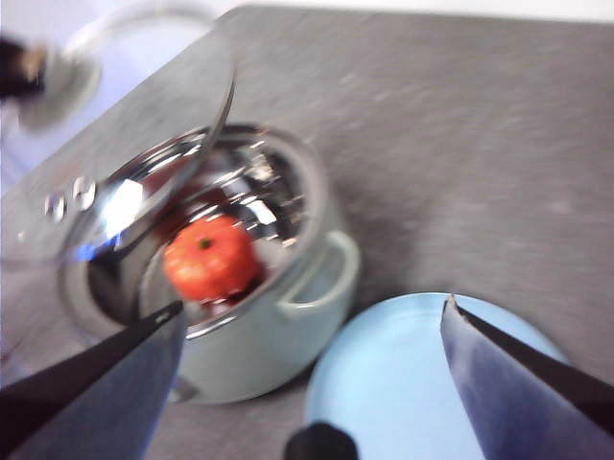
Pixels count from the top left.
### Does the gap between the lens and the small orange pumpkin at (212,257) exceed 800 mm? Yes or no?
No.

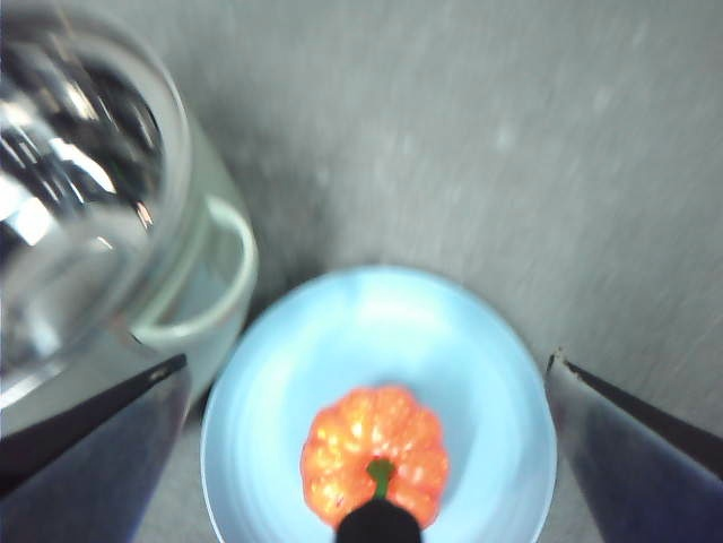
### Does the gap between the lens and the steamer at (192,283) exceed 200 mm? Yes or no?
Yes.

